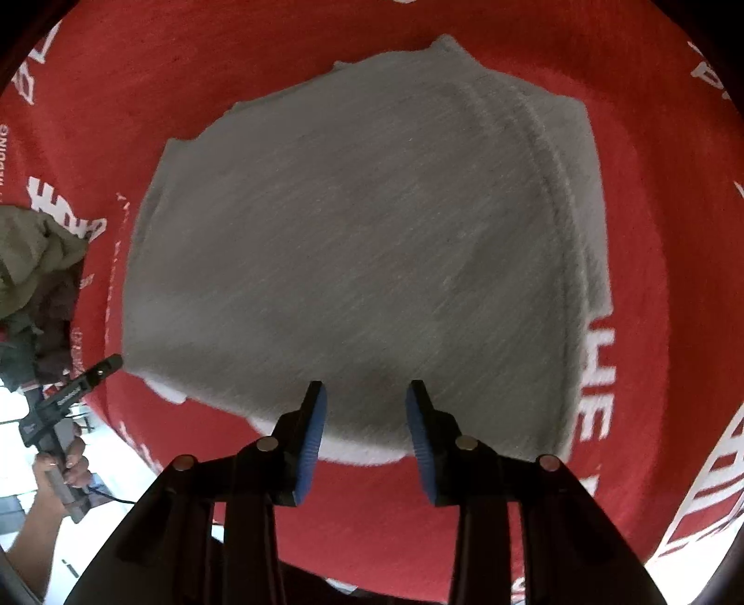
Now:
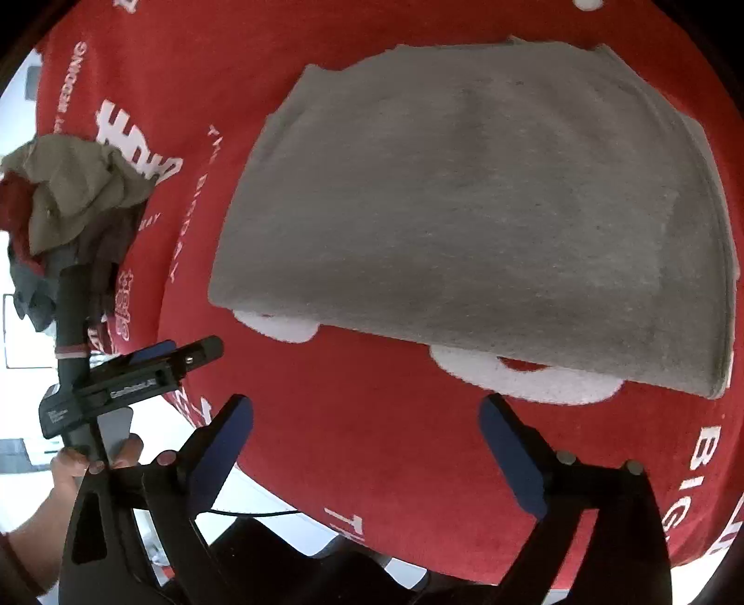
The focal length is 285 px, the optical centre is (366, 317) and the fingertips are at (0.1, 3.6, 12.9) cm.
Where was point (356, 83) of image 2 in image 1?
[204, 153]
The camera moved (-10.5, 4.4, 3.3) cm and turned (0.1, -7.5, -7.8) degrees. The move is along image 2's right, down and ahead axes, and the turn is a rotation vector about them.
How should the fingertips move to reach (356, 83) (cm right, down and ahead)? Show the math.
Same point in image 1: (204, 153)
Lens distortion: too large to triangulate
Depth ≈ 19.1 cm
Right of the camera ≈ -0.9 cm
Down from the camera ≈ -21.0 cm
Offset = (right, down, depth) - fingertips = (-0.9, -21.0, 19.1) - (0.1, 3.6, 12.9) = (-1.0, -24.6, 6.2) cm
Between the fingers? no
